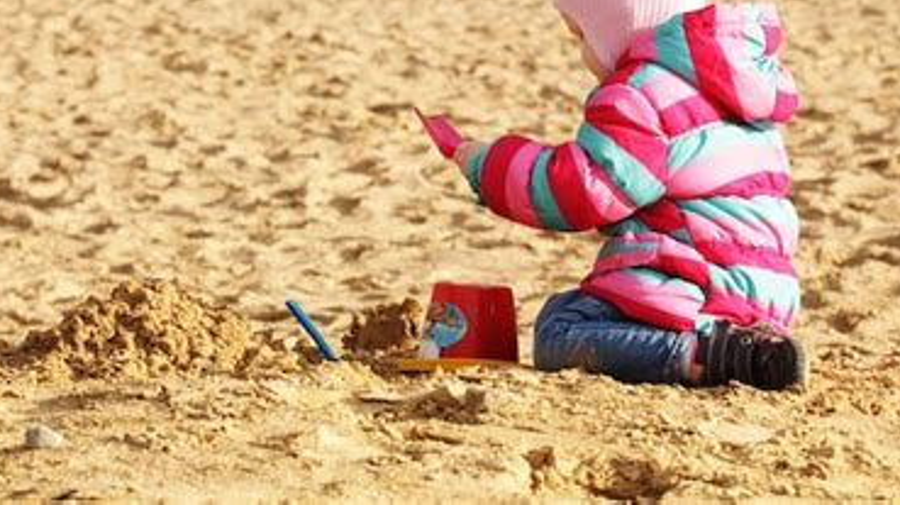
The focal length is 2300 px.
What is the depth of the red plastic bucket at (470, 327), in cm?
478.5
